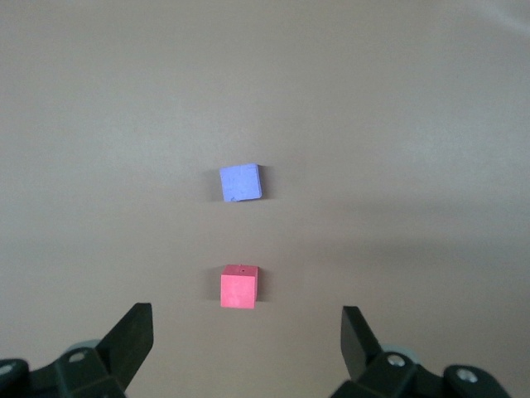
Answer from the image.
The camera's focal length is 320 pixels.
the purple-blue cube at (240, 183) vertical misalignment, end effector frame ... 0.061 metres up
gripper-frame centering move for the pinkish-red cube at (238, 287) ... 0.041 metres to the left, then 0.120 metres down
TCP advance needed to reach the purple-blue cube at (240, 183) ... 0.385 metres
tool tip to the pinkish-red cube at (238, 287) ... 0.408 metres
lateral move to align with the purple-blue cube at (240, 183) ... 0.036 metres to the left
